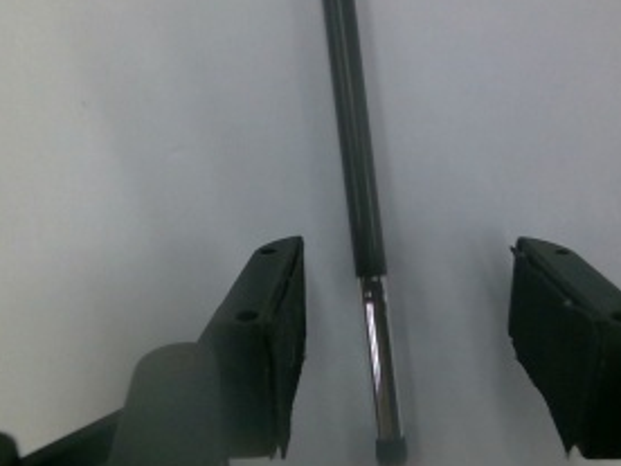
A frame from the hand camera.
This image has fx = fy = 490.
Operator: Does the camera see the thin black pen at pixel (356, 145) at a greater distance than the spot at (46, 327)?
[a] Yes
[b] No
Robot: b
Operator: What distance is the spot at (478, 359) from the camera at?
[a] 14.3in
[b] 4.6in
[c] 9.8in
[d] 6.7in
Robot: b
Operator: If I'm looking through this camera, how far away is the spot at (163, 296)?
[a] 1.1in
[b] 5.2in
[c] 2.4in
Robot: b
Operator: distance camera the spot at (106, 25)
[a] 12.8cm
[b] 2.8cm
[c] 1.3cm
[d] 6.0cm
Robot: a
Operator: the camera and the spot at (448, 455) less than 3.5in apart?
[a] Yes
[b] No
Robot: b
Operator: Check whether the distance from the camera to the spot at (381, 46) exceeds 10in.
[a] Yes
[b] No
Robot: b
